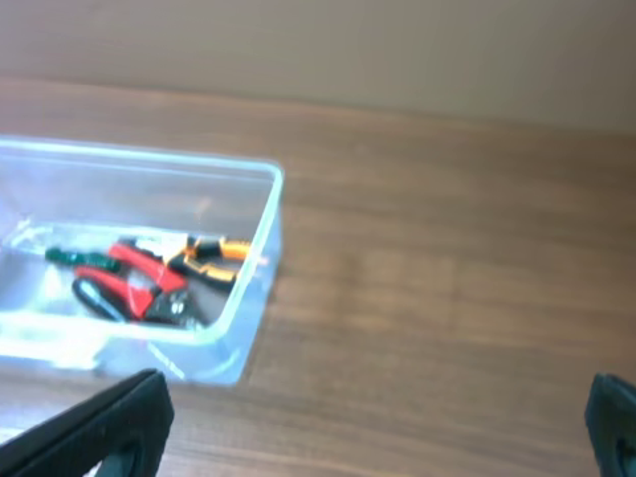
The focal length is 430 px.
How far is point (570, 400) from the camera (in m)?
0.353
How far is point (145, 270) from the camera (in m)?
0.410
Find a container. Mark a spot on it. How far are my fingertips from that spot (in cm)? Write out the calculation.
Where the fingertips would meet: at (379, 394), depth ≈ 9.5 cm
Container: at (53, 192), depth ≈ 43.6 cm
Forward = object depth − fingertip depth = 43.6 − 9.5 = 34.1 cm
Right of the fingertips ≈ -33.5 cm
Down from the fingertips ≈ -8.0 cm
Total distance = √(forward² + right² + down²) = √(34.1² + (-33.5)² + (-8.0)²) = 48.5 cm
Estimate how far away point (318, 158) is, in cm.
56.6
